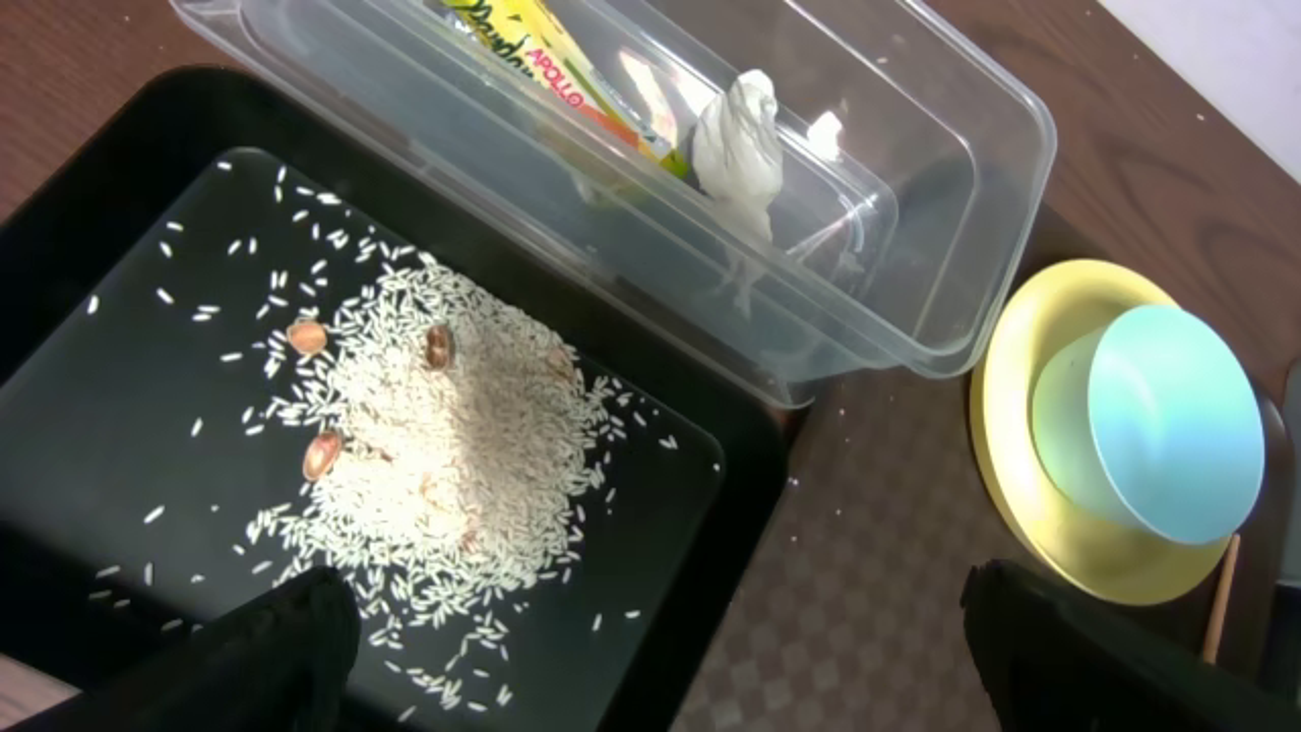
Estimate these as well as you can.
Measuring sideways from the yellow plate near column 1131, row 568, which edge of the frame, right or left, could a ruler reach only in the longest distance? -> left
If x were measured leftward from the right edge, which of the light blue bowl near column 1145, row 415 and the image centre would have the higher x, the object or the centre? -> the centre
